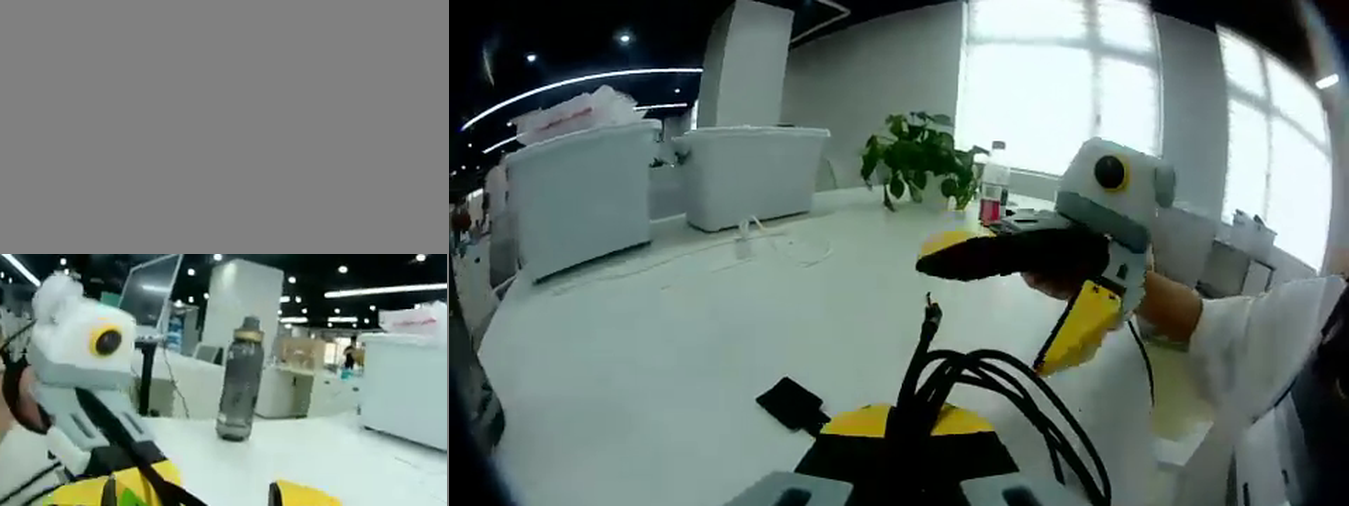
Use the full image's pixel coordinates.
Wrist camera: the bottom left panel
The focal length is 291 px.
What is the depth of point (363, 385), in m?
0.750
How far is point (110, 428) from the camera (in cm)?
19.9
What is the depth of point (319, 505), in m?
0.080
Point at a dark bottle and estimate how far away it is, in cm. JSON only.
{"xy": [240, 380], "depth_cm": 54.7}
